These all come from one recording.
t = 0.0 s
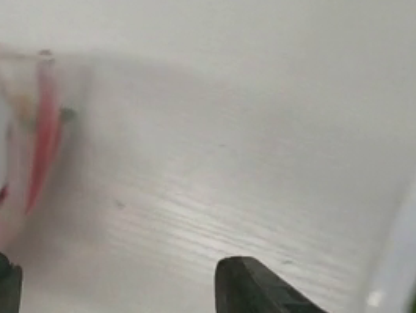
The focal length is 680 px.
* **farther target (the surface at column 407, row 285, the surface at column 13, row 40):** surface at column 13, row 40
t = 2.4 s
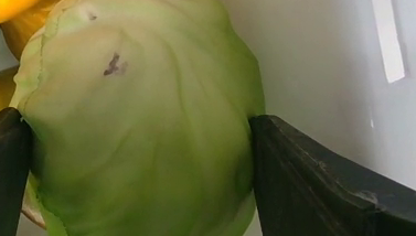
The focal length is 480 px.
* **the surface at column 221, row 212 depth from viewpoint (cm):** 13.9
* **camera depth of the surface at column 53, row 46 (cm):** 13.0
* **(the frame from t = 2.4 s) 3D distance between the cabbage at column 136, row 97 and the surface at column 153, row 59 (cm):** 1.1
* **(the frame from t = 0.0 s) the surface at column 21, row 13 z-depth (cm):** 47.2
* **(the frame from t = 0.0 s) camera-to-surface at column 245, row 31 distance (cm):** 44.5
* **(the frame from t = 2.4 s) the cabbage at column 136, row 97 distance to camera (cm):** 12.4
